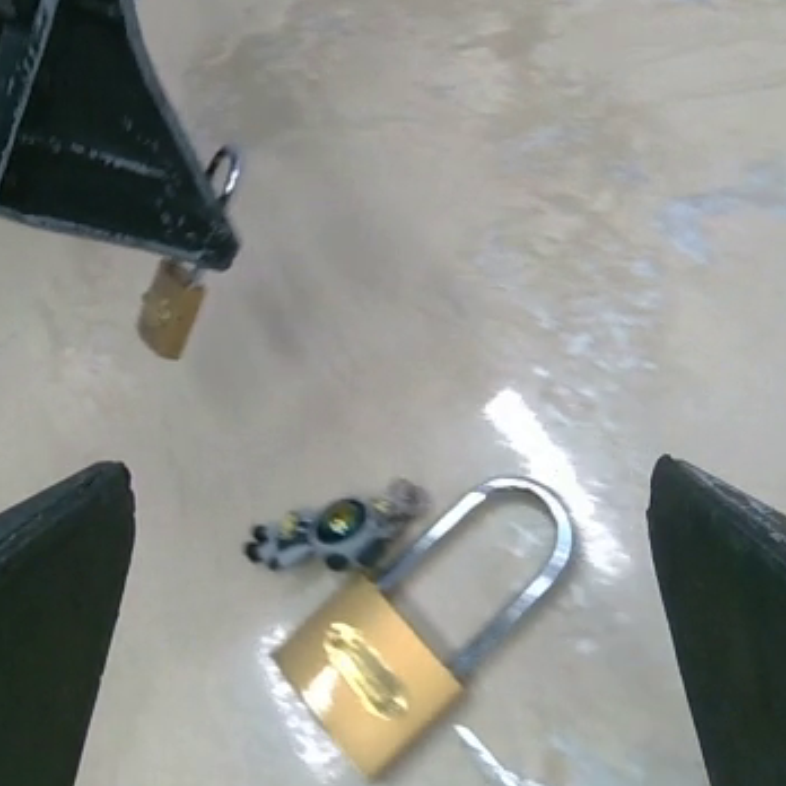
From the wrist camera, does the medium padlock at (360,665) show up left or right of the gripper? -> Left
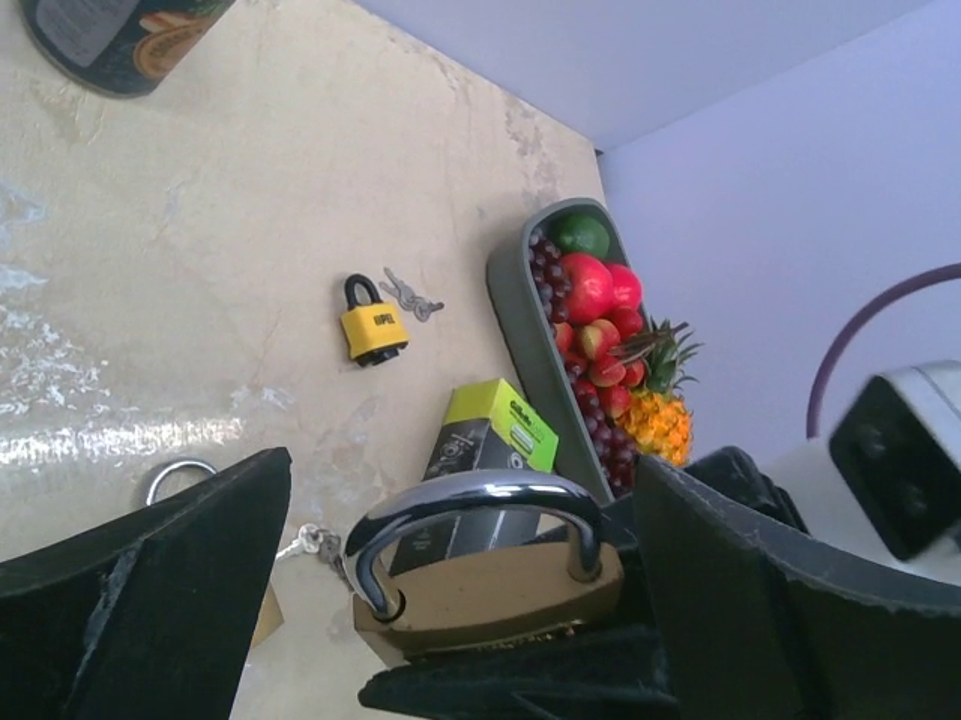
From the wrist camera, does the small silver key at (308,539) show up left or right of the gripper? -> Left
